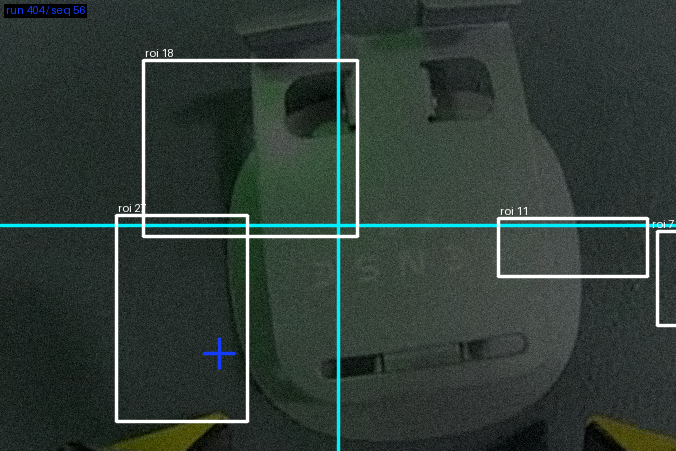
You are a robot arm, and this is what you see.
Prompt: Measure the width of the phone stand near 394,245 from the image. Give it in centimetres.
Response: About 8.4 cm.

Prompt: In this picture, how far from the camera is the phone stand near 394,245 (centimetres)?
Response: About 10.2 cm.

